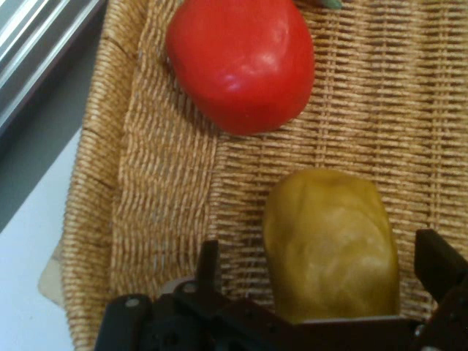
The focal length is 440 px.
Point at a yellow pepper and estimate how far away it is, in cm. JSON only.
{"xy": [330, 245], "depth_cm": 18.4}
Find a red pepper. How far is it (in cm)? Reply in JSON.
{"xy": [241, 61], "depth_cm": 19.5}
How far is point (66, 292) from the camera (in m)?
0.18
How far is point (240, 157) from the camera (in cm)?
24.5
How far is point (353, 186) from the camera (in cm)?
20.0
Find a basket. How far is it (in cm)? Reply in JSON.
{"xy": [147, 190], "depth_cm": 22.4}
